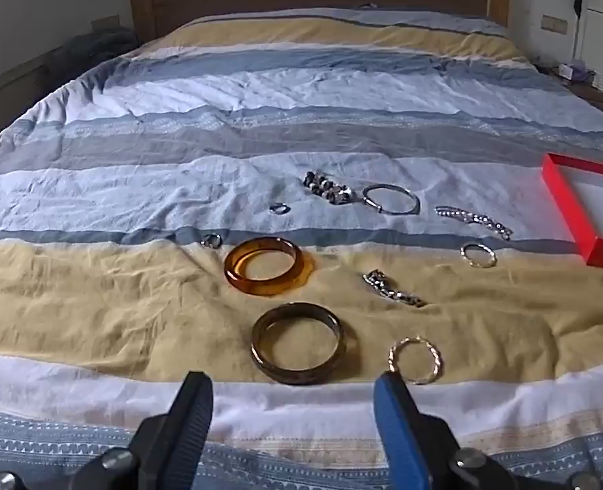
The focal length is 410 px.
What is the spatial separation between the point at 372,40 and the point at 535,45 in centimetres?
111.3

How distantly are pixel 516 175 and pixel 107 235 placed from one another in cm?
55.4

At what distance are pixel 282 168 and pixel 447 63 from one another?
97.0 centimetres

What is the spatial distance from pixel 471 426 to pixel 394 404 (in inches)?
7.81

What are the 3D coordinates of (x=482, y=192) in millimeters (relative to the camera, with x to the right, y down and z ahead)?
(237, -71, 499)

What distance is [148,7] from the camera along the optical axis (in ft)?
5.569

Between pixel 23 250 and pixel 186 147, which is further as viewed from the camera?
pixel 186 147

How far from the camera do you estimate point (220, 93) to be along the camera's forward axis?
0.879 m

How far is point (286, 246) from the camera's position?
1.329ft

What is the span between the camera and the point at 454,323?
32.1 centimetres

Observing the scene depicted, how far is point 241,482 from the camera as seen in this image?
0.668 feet

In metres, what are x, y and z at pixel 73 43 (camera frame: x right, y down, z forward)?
(-1.147, -1.048, 1.671)

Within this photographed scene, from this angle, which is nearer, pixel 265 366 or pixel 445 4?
pixel 265 366

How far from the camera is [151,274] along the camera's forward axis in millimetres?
375

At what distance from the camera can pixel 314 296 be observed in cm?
35.3

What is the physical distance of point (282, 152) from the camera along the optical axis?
0.593 meters

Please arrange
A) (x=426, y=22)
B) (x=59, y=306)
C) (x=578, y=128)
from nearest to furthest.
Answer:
1. (x=59, y=306)
2. (x=578, y=128)
3. (x=426, y=22)

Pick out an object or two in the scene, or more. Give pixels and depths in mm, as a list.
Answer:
- bed (33,305): 347 mm
